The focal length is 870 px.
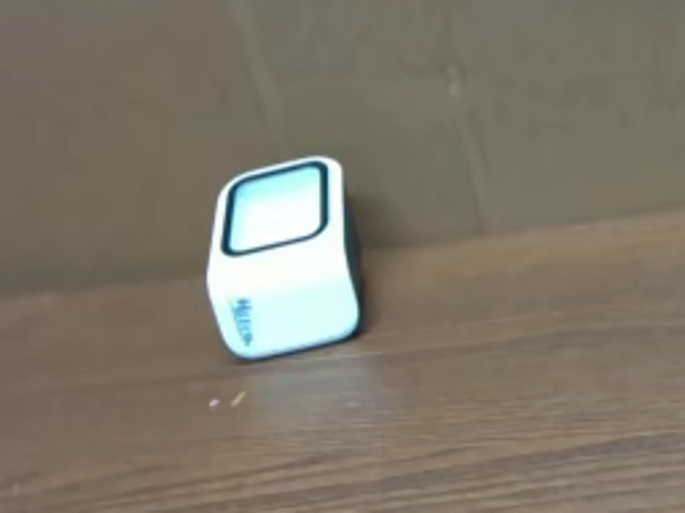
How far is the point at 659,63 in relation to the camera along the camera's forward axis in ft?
1.804

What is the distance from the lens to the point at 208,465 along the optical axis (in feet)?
1.546

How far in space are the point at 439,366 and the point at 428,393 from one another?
0.082 feet

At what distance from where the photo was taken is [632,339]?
1.491ft

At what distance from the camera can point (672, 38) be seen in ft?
1.773

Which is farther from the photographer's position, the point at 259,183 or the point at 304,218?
the point at 259,183

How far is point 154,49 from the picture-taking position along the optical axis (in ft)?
2.223

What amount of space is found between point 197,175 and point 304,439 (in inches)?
12.19

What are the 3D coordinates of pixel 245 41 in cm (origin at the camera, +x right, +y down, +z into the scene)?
(-6.7, -15.5, 64.7)

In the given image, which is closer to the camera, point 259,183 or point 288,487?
point 288,487

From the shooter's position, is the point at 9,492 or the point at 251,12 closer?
the point at 9,492

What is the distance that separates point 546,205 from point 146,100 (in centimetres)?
31.8

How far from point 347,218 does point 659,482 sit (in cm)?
29.9

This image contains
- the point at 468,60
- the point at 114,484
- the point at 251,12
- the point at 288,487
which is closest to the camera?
the point at 288,487

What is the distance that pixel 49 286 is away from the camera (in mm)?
823

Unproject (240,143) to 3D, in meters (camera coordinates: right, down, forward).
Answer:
(-0.075, -0.086, 0.687)

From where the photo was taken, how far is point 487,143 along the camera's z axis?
0.616 m

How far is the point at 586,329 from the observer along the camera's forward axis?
478mm

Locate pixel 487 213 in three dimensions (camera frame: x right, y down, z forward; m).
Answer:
(0.109, -0.032, 0.641)

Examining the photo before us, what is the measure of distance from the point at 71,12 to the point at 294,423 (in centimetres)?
38.3

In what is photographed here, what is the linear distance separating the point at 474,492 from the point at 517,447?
35 millimetres

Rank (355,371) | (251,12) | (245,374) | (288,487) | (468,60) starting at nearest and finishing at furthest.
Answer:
(288,487) < (355,371) < (245,374) < (468,60) < (251,12)

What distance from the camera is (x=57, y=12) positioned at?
2.268 ft
